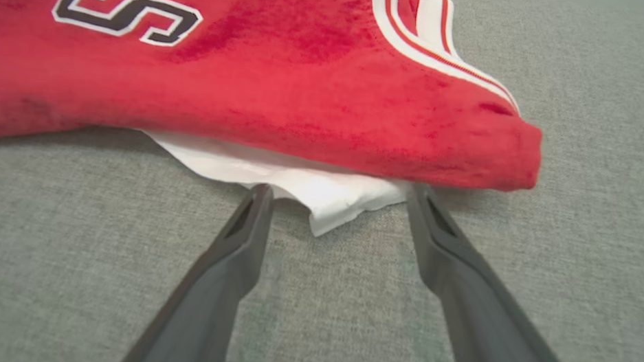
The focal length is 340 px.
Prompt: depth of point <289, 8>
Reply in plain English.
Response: The photo places point <289, 8> at a depth of 0.152 metres.

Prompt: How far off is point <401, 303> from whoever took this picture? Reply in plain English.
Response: The depth of point <401, 303> is 0.115 metres.

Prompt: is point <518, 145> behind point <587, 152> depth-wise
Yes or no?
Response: no

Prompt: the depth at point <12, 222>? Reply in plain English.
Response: The photo places point <12, 222> at a depth of 0.129 metres.

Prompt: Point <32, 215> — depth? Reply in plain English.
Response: In this image, the depth of point <32, 215> is roughly 0.131 metres.

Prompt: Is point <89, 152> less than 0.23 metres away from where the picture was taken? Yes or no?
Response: yes

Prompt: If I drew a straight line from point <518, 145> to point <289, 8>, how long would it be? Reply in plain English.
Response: Measured in 3D, the distance from point <518, 145> to point <289, 8> is 0.114 metres.

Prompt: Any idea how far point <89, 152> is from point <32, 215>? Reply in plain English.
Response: A straight line from point <89, 152> to point <32, 215> would be 0.033 metres long.

